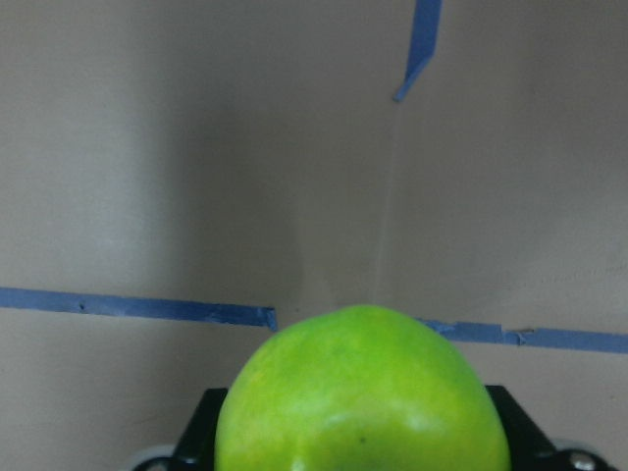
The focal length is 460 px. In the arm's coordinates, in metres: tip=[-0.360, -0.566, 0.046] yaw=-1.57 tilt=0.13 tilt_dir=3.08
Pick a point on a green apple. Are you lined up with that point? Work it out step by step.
Green apple: pixel (356, 388)
Where the gripper would land: (345, 335)
Offset right in the image: about -0.001 m
Offset up in the image: about 0.028 m, after correcting for the viewing angle (in raw pixels, the point is below the landing spot)
Image right, in the arm's axes = (cos(yaw), sin(yaw)) = (cos(-1.57), sin(-1.57)) = (0.001, -1.000)
Image up, in the arm's axes = (-sin(yaw), cos(yaw)) = (1.000, 0.001)
Move = offset right * image right + offset up * image up = -0.001 * (0.001, -1.000) + 0.028 * (1.000, 0.001) = (0.028, 0.001) m
Goal = tip + move = (-0.360, -0.566) + (0.028, 0.001) = (-0.332, -0.565) m
Distance to move = sqrt(0.028^2 + 0.001^2) = 0.028 m
Lined up (within 0.02 m)? 0.028 >= 0.02, so no
